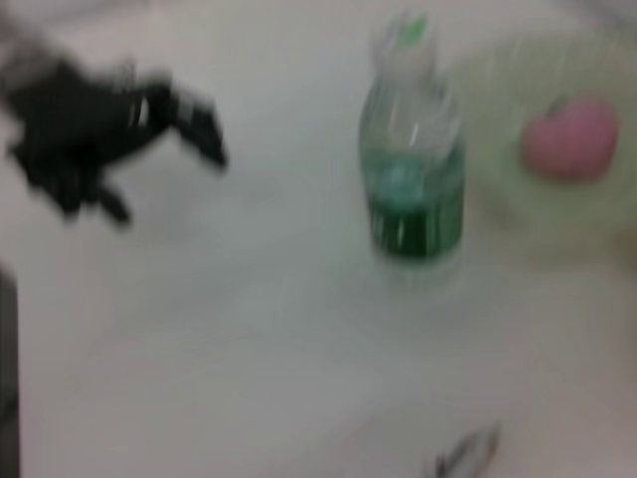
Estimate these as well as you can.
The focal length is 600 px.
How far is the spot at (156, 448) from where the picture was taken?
0.341 metres
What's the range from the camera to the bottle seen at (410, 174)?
0.319 metres
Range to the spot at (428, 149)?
0.312 metres
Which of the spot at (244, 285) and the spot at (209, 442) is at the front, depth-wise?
the spot at (209, 442)
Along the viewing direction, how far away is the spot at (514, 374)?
0.342 metres
